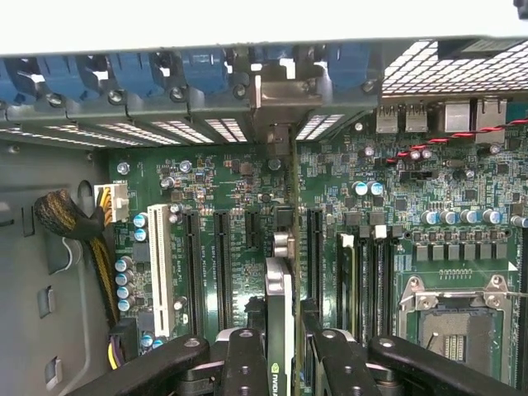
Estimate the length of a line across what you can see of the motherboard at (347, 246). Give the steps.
Actual size ~ 27.6 cm
Opposite edges: (114, 234), (521, 256)
Size in pixels = sqrt((521 - 114)**2 + (256 - 234)**2) = 408 px
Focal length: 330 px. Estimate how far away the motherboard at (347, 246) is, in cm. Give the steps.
Depth = focal length * actual size / size in pixels = 330 * 27.6 / 408 = 22.3 cm
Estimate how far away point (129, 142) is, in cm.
18.3
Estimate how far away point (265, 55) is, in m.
0.10
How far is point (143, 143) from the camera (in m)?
0.20
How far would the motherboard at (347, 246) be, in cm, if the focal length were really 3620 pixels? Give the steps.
Depth = focal length * actual size / size in pixels = 3620 * 27.6 / 408 = 244.9 cm
